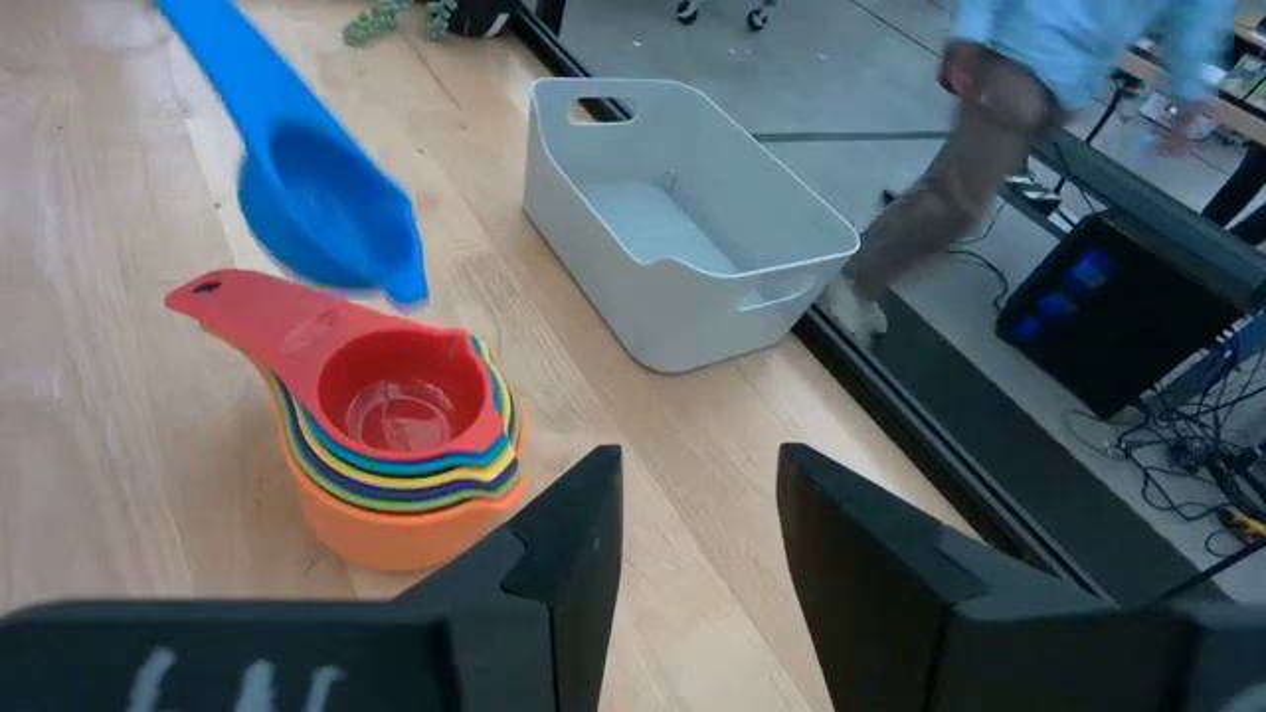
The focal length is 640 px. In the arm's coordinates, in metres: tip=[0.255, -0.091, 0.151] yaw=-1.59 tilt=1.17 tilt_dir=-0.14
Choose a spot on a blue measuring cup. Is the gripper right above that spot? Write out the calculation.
Blue measuring cup: at (325, 198)
Spot straight below the gripper: below the picture
Error right in the picture ≈ -0.097 m
Error up in the picture ≈ 0.104 m
Picture right, in the arm's axes = (cos(yaw), sin(yaw)) = (cos(-1.59), sin(-1.59)) = (-0.019, -1.000)
Picture up, in the arm's axes = (-sin(yaw), cos(yaw)) = (1.000, -0.019)
Move = error right × picture right + error up × picture up = -0.097 × (-0.019, -1.000) + 0.104 × (1.000, -0.019) = (0.106, 0.095) m
Goal = tip + move = (0.255, -0.091) + (0.106, 0.095) = (0.361, 0.004) m
Distance to move = √(0.106² + 0.095²) = 0.142 m
Lined up (within 0.02 m)? 0.142 ≥ 0.02, so no
